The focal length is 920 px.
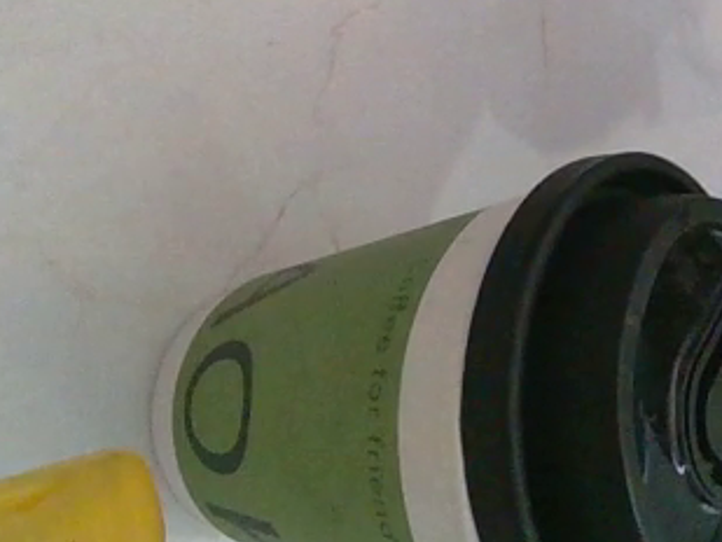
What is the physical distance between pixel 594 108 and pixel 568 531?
0.26 meters

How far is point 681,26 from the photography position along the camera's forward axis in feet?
1.37

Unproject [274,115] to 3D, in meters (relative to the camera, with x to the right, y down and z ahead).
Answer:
(-0.023, -0.043, 0.257)

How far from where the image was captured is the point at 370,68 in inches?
11.07

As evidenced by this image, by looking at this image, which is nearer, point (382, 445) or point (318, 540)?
point (382, 445)

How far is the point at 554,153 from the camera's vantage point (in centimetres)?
34.0

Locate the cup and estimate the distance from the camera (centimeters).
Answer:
[389,426], 15.0 centimeters

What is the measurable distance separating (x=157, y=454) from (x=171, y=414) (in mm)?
12

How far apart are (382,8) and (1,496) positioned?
8.86 inches

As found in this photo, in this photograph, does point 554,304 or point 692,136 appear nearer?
point 554,304

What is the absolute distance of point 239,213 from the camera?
0.25m

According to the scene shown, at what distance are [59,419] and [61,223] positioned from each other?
42mm

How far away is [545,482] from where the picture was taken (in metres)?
0.13

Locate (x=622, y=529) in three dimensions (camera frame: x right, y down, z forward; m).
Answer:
(0.036, 0.036, 0.128)

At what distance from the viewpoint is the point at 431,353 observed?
14.5 centimetres

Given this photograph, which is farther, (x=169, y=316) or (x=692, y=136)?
(x=692, y=136)

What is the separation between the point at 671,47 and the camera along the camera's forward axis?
41.0 cm

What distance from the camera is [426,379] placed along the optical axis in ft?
0.47
